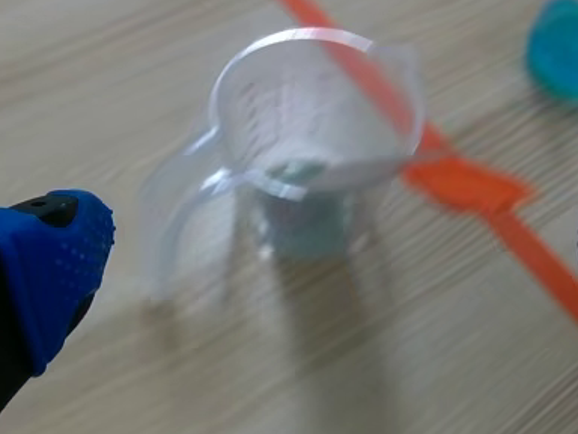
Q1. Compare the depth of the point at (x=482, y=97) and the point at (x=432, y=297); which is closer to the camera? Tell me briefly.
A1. The point at (x=432, y=297) is nearer.

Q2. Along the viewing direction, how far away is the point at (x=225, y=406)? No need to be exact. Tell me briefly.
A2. Estimated at 280 mm.

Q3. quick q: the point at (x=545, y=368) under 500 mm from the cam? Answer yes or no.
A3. Yes.

